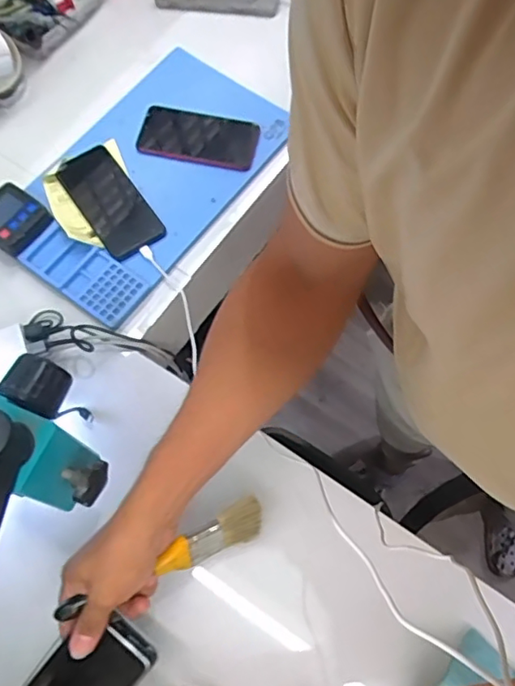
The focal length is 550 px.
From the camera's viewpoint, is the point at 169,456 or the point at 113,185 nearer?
the point at 169,456

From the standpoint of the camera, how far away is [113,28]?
85.3cm

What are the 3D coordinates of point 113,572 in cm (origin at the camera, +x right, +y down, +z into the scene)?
(-11.8, 19.0, 45.6)

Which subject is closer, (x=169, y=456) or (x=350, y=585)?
(x=169, y=456)

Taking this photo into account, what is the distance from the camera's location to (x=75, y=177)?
0.973 meters

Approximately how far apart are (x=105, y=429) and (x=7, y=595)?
0.189 metres

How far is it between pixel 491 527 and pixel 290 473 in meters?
0.893

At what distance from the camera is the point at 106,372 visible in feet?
2.154

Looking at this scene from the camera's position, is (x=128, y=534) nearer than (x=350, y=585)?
Yes

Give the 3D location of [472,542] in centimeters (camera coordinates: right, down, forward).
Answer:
(51.7, 48.2, 124.5)

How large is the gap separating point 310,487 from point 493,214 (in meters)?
0.417

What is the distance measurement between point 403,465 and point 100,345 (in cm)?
82.7

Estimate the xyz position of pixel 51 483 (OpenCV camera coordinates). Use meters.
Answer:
(-0.160, 0.112, 0.443)

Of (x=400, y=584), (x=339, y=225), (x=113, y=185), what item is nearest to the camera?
(x=339, y=225)

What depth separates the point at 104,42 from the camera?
0.838 metres

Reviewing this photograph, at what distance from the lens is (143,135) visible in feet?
2.530

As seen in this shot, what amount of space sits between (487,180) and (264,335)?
0.809 feet

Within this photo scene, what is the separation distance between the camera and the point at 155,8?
2.805ft

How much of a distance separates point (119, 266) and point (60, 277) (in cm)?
7.0

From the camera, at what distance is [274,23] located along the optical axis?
858mm

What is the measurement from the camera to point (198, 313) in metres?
0.777

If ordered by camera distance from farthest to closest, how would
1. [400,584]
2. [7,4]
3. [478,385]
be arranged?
1. [7,4]
2. [400,584]
3. [478,385]

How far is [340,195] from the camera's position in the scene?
32.6 centimetres
